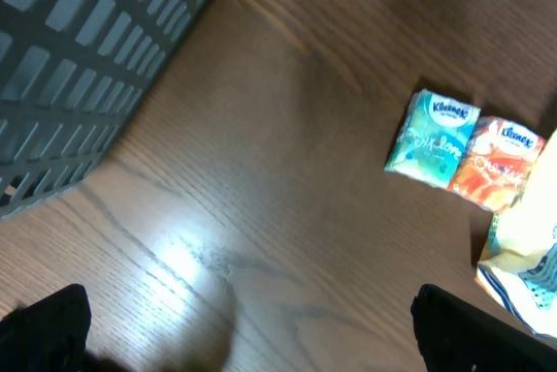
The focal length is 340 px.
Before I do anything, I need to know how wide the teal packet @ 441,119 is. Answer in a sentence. For the teal packet @ 441,119, the width is 5.4 centimetres.
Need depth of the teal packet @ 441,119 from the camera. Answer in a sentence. The depth of the teal packet @ 441,119 is 28.1 centimetres.
